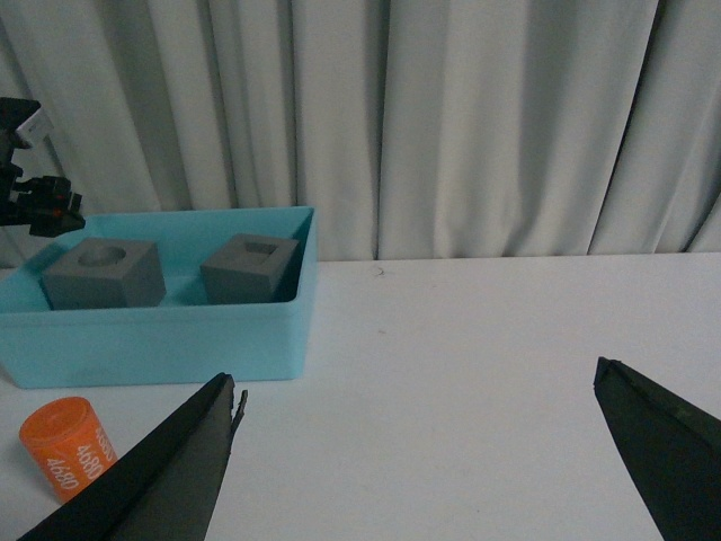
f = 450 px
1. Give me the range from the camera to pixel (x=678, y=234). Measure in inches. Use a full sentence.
The z-distance from the camera to pixel (x=678, y=234) is 27.0 in.
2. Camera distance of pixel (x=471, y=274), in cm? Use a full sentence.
Measured from the camera, pixel (x=471, y=274) is 65.7 cm away.
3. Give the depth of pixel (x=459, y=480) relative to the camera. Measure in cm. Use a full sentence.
The distance between the lens and pixel (x=459, y=480) is 37.1 cm.
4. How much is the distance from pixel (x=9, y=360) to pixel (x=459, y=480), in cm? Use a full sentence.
Measured point to point, pixel (x=9, y=360) and pixel (x=459, y=480) are 44.4 cm apart.
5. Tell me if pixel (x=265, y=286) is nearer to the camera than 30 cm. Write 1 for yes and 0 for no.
0
